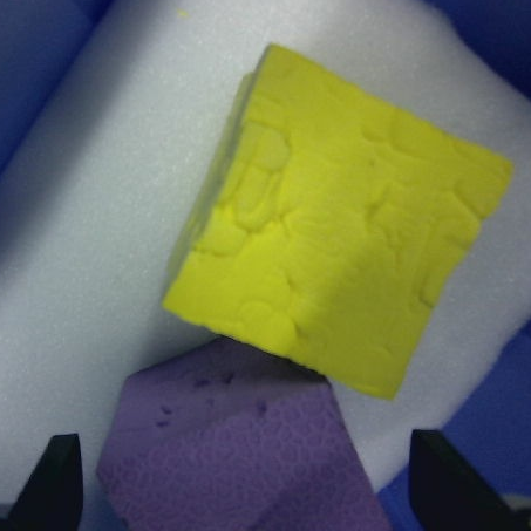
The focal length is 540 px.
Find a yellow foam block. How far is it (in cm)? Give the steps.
Location: (340, 209)
Edge pixels: (266, 350), (390, 104)
Size in the image = sqrt((390 - 266)^2 + (350 - 104)^2) = 275 px
Real size ≈ 6.1 cm
Depth = focal length * real size / size in the image = 540 * 6.1 / 275 = 12.0 cm
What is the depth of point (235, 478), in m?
0.13
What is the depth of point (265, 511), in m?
0.13
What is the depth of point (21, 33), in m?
0.14
